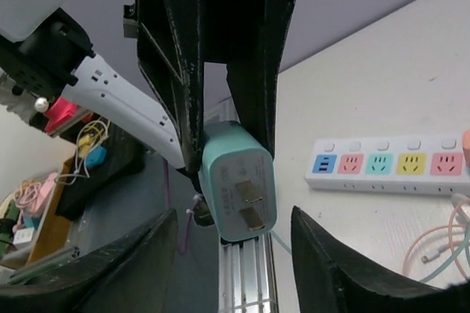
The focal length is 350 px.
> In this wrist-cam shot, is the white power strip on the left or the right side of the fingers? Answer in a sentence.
To bring the tool in line with the white power strip, nudge it right.
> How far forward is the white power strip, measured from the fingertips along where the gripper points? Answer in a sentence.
The approach-axis offset between the TCP and the white power strip is 8.7 in.
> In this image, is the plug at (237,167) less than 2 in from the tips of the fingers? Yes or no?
yes
